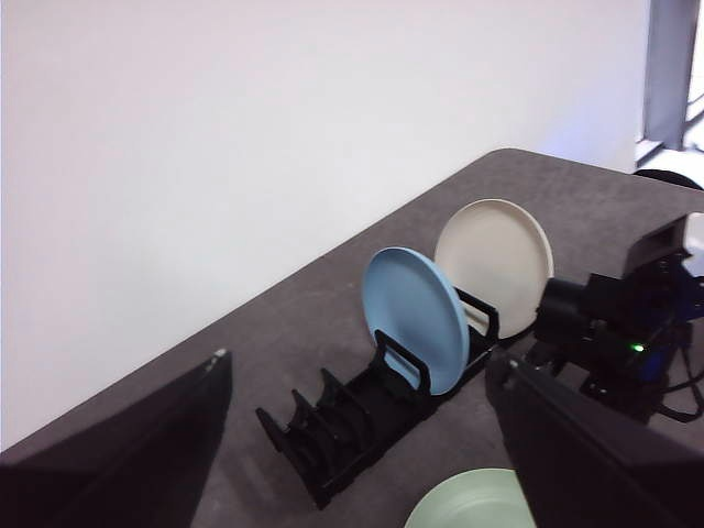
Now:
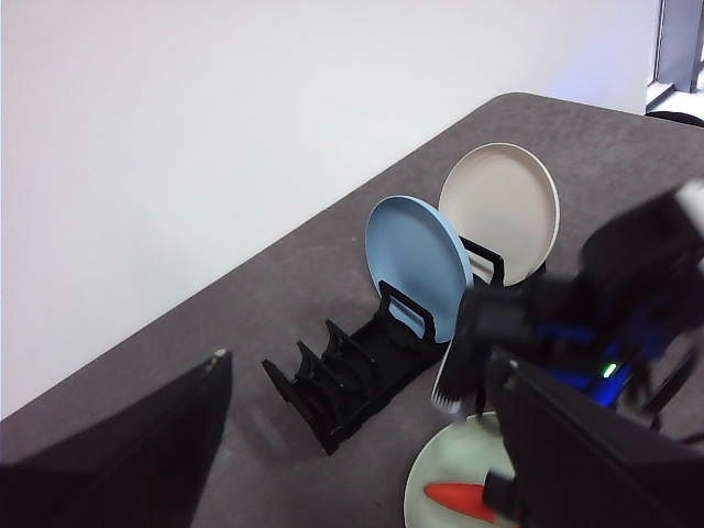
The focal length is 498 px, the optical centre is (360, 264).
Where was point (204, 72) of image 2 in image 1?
[211, 123]
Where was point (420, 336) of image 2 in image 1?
[416, 387]
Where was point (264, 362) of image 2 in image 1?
[257, 410]
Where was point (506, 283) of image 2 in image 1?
[501, 335]
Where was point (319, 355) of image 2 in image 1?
[313, 404]
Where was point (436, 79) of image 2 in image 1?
[433, 135]
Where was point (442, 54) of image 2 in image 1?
[440, 111]
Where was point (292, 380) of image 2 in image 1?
[284, 429]
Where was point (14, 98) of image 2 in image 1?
[26, 144]
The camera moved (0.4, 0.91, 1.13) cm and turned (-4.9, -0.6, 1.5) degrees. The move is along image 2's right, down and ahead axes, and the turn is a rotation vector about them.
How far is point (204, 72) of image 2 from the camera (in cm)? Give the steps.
Match in image 1: (211, 123)
Lens distortion: small
Without the rotation = (211, 123) rotated by (4.9, 0.6, -1.5) degrees = (208, 80)
Shift in y = 80 − 72 = 8 px, too small to triangulate
Depth by eye ≈ 75.6 cm
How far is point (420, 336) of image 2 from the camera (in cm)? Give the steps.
Match in image 1: (416, 387)
Lens distortion: small
Without the rotation = (416, 387) rotated by (4.9, 0.6, -1.5) degrees = (423, 341)
Shift in y = 341 − 336 = 5 px, too small to triangulate
Depth by eye ≈ 67.8 cm
